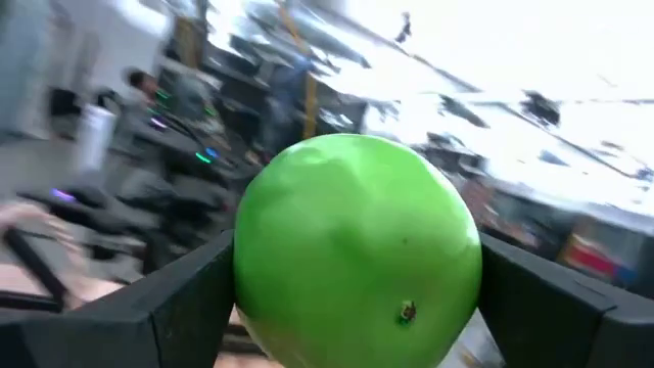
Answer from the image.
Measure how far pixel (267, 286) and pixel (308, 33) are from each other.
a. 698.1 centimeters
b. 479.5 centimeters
b.
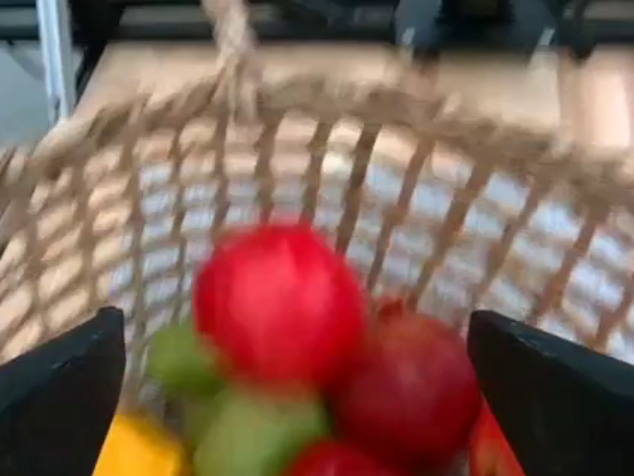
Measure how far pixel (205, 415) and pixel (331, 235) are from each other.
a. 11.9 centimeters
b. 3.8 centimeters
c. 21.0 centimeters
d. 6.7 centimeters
a.
